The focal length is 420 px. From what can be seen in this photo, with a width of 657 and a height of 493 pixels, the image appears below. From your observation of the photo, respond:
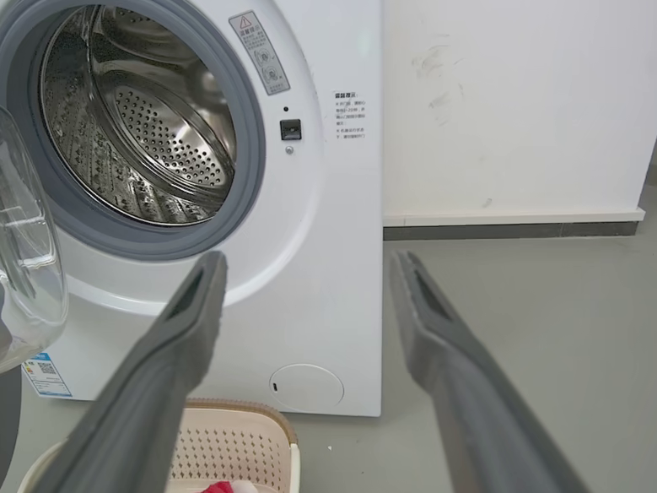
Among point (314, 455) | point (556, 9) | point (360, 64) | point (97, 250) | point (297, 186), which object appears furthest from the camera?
point (556, 9)

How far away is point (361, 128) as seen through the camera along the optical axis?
1.415ft

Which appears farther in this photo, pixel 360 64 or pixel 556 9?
pixel 556 9

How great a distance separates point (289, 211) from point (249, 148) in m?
0.09

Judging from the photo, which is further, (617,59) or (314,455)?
(617,59)

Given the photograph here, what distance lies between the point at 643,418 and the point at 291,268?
1.989 ft

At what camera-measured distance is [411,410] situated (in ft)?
2.32

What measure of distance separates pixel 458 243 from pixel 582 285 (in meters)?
0.30

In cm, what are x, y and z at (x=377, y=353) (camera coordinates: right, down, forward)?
(6.6, 14.9, 59.1)

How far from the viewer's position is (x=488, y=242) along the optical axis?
1.14 m

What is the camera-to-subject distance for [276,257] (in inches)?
21.22

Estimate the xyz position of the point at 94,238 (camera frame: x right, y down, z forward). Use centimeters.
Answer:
(-32.1, -1.1, 55.4)

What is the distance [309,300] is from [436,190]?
0.64m

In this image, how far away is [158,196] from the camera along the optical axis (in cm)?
83.0

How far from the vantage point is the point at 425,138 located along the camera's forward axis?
101.8 cm

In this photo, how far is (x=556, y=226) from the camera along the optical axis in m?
1.11

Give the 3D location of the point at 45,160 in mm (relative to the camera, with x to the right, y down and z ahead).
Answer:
(-378, -114, 530)

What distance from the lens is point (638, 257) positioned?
1.04 m

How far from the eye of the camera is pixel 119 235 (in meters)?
0.56

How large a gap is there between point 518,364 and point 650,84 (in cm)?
68.5

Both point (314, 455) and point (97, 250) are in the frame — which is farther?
point (314, 455)

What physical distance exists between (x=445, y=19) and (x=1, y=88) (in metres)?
0.81

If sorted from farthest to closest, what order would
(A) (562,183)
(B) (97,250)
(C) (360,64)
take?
(A) (562,183) > (B) (97,250) > (C) (360,64)
